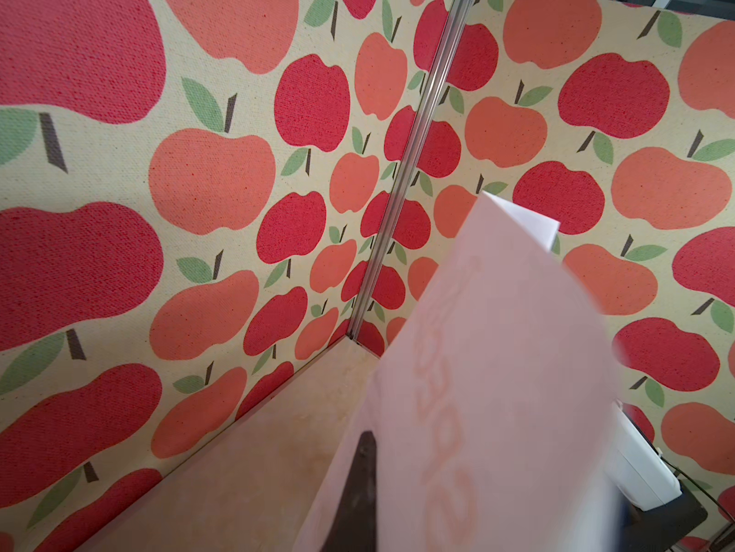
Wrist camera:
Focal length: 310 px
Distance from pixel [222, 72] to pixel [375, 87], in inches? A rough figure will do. roughly 14 inches
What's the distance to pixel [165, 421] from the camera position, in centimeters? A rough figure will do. roughly 51 centimeters
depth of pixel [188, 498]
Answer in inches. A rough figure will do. roughly 21 inches
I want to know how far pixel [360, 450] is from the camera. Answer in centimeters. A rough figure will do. roughly 8 centimeters
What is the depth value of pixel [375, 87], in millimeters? roughly 618 millimeters
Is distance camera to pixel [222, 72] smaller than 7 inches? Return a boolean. false
